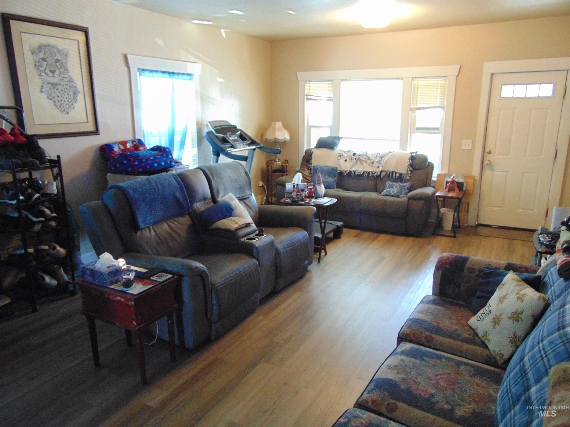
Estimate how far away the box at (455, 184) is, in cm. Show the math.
Edge pixels: (445, 187), (465, 187)
Physical size ≈ 27.7 cm
Apparent size = 465 − 445 = 20 px
Focal length ≈ 410 px
Distance from the camera = focal length × physical size / apparent size = 410 × 27.7 / 20 = 567.9 cm
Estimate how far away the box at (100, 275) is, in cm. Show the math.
Edge pixels: (79, 271), (122, 277)
Physical size ≈ 24.5 cm
Apparent size = √((122 − 79)² + (277 − 271)²) = 43 px
Distance from the camera = focal length × physical size / apparent size = 410 × 24.5 / 43 = 233.6 cm
